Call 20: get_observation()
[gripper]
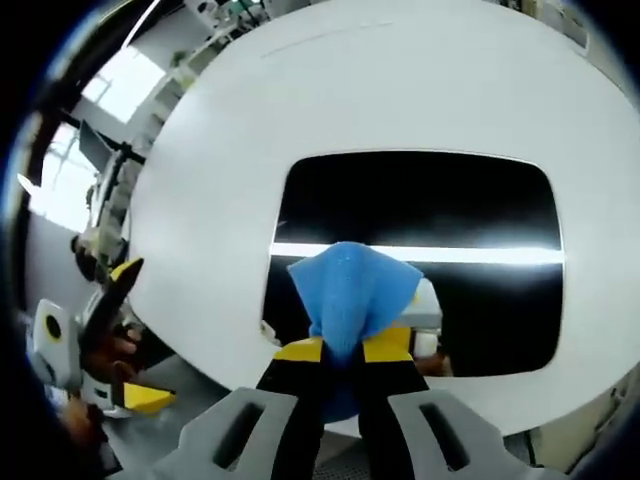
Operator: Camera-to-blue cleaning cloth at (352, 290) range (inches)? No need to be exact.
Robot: 4 in
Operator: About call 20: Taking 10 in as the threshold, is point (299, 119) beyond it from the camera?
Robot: no
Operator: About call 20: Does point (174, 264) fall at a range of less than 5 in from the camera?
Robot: no
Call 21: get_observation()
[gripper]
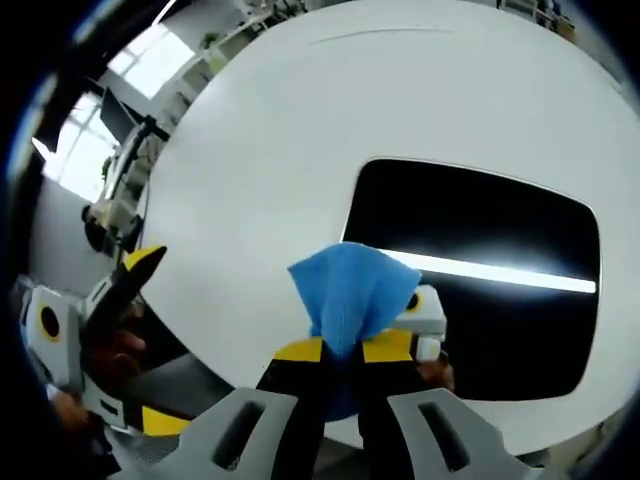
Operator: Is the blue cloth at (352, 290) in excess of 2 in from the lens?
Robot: yes
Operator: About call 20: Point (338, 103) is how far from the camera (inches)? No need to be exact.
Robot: 7 in
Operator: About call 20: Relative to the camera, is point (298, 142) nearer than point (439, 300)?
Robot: no
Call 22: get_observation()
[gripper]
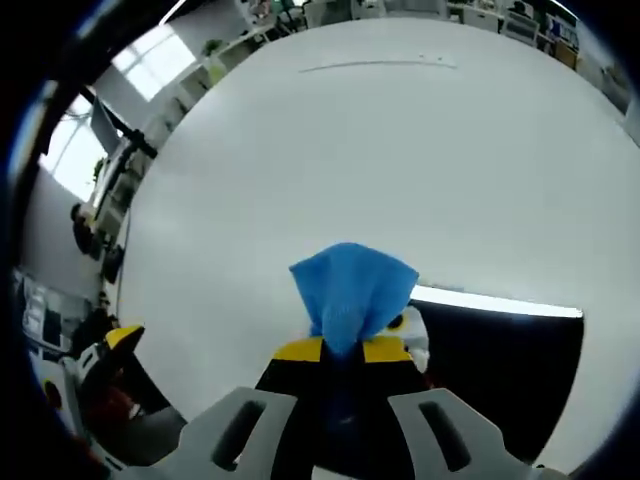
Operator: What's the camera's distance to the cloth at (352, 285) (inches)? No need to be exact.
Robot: 4 in
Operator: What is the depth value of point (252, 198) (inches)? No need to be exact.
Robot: 8 in
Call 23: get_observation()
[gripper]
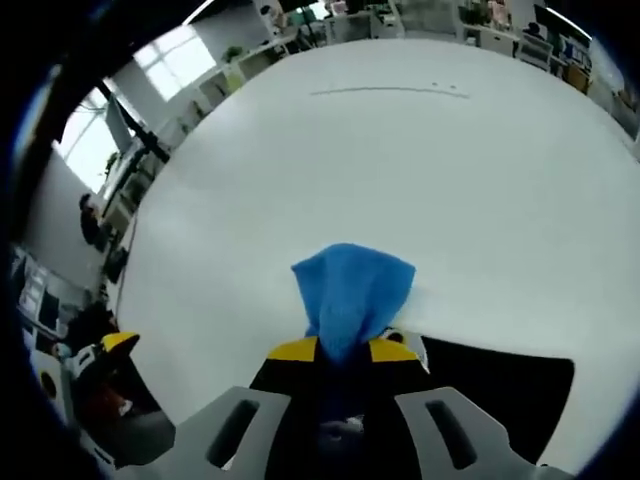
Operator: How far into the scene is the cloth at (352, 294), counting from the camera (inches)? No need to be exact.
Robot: 4 in
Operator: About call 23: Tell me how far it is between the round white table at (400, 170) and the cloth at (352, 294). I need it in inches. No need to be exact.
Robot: 6 in
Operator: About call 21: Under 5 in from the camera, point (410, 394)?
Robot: yes
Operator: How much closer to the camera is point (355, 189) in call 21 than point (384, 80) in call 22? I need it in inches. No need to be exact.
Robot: 3 in
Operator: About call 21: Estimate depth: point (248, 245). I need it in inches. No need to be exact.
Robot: 7 in
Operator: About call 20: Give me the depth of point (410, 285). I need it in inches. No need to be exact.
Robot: 4 in
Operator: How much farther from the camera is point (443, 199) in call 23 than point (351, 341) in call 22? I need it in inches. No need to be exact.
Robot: 3 in
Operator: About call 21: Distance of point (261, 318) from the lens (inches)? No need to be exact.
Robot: 6 in
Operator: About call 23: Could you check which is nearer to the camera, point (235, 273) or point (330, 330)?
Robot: point (330, 330)
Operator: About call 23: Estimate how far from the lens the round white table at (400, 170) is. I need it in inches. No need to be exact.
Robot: 8 in
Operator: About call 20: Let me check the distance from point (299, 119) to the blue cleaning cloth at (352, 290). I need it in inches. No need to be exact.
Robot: 8 in
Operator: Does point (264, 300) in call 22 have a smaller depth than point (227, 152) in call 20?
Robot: yes
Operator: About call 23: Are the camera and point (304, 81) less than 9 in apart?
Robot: no
